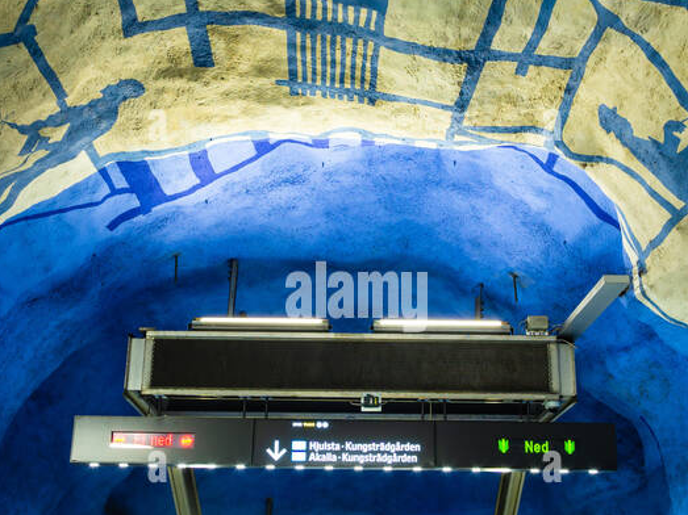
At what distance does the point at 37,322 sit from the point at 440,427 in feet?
15.7

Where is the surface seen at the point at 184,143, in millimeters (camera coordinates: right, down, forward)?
(-1262, -875, 6898)

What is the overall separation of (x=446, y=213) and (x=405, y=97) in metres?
3.89

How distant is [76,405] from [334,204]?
17.4 ft

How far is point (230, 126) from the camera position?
679 cm

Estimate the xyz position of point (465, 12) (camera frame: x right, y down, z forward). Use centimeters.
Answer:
(73, -145, 530)

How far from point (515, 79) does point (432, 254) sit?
5367 mm

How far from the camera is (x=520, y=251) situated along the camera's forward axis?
33.8 ft

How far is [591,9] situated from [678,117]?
87cm

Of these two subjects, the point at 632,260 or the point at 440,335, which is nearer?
the point at 632,260

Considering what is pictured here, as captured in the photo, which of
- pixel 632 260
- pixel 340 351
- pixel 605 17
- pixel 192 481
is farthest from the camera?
pixel 192 481

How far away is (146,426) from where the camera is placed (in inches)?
295

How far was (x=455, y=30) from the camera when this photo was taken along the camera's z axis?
17.8 feet

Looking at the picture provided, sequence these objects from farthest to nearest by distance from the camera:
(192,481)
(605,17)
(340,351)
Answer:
(192,481)
(340,351)
(605,17)

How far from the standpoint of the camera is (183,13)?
5.38 metres

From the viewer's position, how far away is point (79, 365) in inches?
482

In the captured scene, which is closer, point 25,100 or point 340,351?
point 25,100

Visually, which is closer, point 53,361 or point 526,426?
point 526,426

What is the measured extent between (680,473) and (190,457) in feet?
17.1

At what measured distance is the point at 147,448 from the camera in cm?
744

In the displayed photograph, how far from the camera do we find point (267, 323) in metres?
8.28

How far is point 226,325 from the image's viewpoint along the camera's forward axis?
8301 millimetres

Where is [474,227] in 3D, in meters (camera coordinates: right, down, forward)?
(1.56, -0.32, 10.15)
